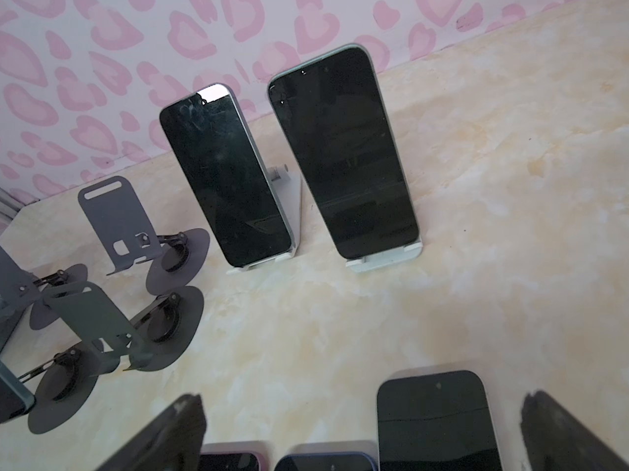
Input: When the white stand at pixel (x=403, y=253) is moved to the dark phone at pixel (x=440, y=461), is the motion up or down in the image?
Output: down
Input: To reach the white stand at pixel (x=403, y=253), which is stationary, would the dark phone at pixel (x=440, y=461) move closer to the camera or farther from the camera?
Output: farther
Input: Need to move the gripper away from the dark phone at pixel (x=440, y=461) — which way sideways should it go?
Output: left
Input: Judging by the picture, is the white stand at pixel (x=403, y=253) right of the gripper or left of it?
Output: right
